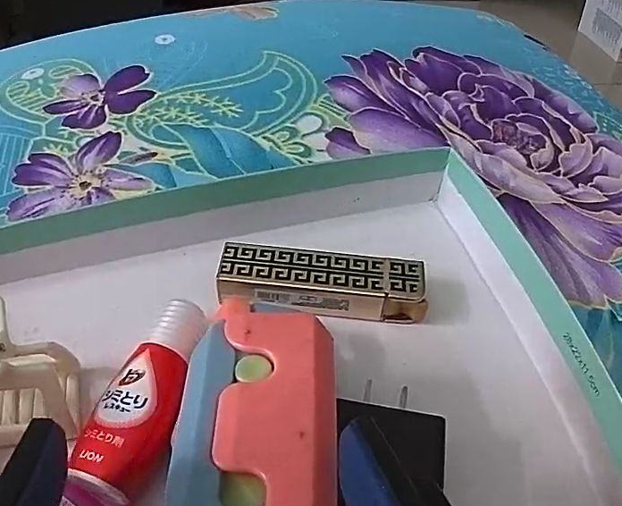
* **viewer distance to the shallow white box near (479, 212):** 23.7 cm.
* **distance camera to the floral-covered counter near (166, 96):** 30.8 cm.
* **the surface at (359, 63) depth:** 34.0 cm.
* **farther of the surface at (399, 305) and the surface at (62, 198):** The surface at (62, 198).
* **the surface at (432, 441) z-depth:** 15.4 cm.
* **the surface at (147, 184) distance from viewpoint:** 26.1 cm.
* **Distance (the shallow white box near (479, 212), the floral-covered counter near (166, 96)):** 18.9 cm.
